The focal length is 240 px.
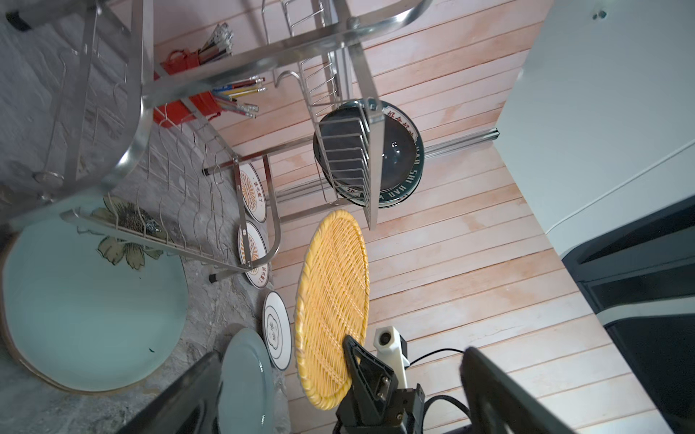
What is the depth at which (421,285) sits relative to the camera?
2.702 feet

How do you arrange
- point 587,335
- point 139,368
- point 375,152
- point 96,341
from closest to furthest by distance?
1. point 375,152
2. point 96,341
3. point 139,368
4. point 587,335

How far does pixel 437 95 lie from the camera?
0.775 m

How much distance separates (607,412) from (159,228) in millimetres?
1115

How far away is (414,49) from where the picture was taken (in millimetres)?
633

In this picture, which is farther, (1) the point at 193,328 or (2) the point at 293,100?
(2) the point at 293,100

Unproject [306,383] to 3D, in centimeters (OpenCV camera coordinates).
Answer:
(-2.6, 11.5, 18.7)

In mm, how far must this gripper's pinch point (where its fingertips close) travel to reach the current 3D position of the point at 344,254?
189

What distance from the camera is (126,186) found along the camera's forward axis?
0.339 meters

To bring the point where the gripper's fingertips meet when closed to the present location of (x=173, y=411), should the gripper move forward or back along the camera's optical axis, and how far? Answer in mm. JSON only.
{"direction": "back", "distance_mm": 27}

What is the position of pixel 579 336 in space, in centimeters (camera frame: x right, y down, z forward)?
(70.7, 30.9, 71.6)

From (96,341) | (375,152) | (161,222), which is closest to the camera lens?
(375,152)

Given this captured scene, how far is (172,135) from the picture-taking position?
470mm

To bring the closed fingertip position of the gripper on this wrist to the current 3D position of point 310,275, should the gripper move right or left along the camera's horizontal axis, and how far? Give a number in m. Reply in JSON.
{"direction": "left", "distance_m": 0.024}

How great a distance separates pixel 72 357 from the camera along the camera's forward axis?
8.69 inches

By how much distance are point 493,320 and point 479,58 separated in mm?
733

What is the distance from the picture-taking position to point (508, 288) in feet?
2.583

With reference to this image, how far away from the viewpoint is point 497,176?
36.16 inches

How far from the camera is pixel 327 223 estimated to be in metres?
0.228

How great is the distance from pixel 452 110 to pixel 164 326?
0.944 metres

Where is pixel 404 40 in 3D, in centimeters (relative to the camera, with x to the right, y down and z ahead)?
(16.2, -42.9, 60.8)

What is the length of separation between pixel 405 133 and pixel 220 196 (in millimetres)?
449

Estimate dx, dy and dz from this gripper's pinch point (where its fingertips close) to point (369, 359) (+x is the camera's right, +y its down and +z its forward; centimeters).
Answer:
(3.5, 9.8, 19.3)

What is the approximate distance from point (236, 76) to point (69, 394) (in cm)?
30.4

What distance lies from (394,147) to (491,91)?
0.583 meters

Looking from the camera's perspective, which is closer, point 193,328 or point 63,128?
point 63,128
